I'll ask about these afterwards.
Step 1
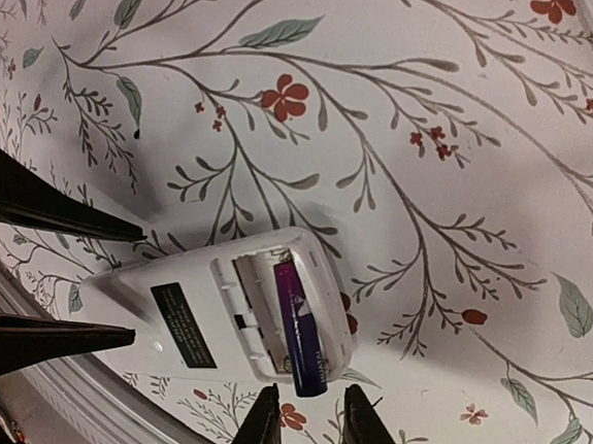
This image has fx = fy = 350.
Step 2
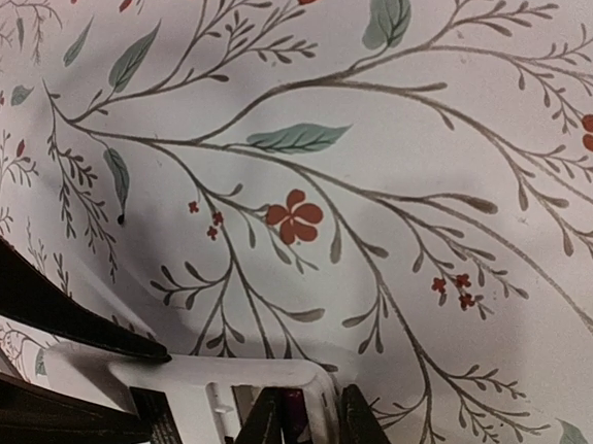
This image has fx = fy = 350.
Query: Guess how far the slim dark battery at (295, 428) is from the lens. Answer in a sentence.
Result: The range from the camera to the slim dark battery at (295, 428) is 85 mm.
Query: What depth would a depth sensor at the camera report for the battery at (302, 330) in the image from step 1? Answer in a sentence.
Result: The camera is separated from the battery at (302, 330) in the image from step 1 by 104 mm.
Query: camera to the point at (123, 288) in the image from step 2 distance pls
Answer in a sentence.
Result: The photo places the point at (123, 288) in the image from step 2 at a depth of 123 mm.
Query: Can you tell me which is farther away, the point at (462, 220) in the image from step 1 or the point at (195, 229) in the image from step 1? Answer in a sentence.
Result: Comparing the point at (195, 229) in the image from step 1 and the point at (462, 220) in the image from step 1, the more distant object is the point at (195, 229) in the image from step 1.
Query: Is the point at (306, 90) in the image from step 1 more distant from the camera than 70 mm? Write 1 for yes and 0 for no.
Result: 1
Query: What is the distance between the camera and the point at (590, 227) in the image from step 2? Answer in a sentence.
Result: The estimated depth of the point at (590, 227) in the image from step 2 from the camera is 68 mm.
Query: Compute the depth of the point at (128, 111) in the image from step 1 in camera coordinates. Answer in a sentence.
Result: The range from the camera to the point at (128, 111) in the image from step 1 is 133 mm.
